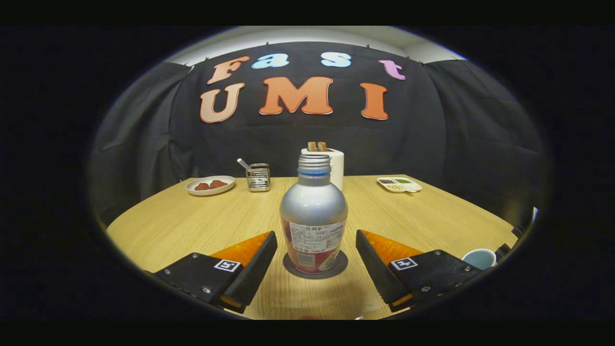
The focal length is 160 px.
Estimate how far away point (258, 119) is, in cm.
74.7
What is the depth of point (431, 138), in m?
0.716
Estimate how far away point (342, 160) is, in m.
0.540
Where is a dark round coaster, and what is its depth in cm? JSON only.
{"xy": [336, 270], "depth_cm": 19.3}
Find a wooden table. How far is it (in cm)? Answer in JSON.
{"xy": [192, 221], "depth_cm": 29.4}
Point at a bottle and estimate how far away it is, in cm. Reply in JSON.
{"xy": [313, 214], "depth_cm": 14.0}
